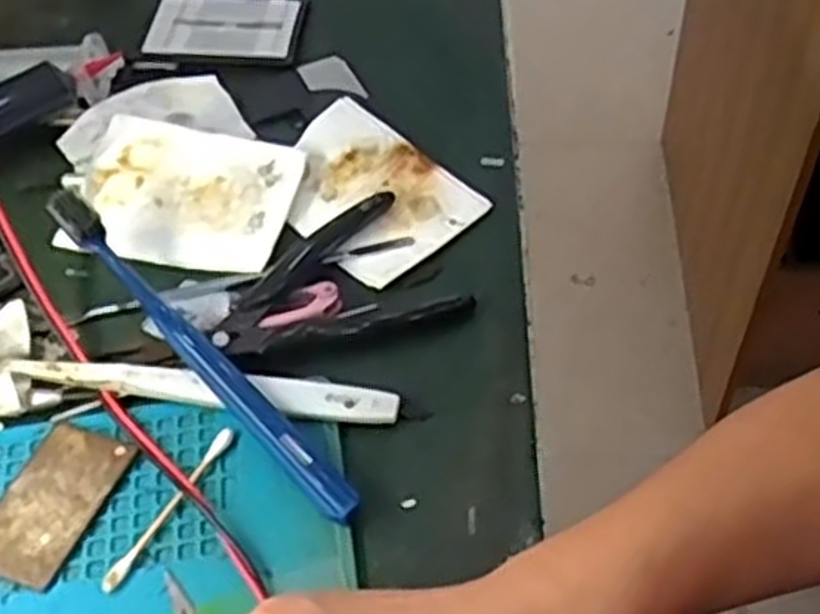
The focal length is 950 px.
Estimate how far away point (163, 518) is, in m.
0.354
